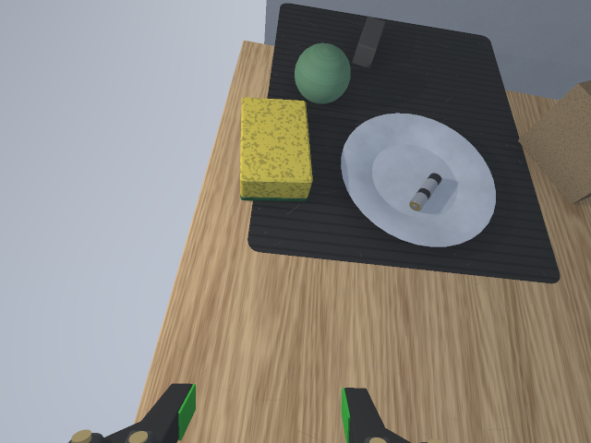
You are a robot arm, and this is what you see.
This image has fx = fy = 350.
Comparing the battery seen at column 425, row 192 with the block seen at column 368, row 41, the object at greater depth is the block.
The sponge seen at column 274, row 150 is at a depth of 35.1 cm.
Seen from the camera, the plate seen at column 403, row 167 lies at a depth of 40.7 cm.
Between the surface at column 104, row 80 and the ball seen at column 322, row 73, the more distant from the lens is the surface at column 104, row 80.
Of the surface at column 426, row 290 and the surface at column 571, row 37, the shallower in depth is the surface at column 426, row 290.
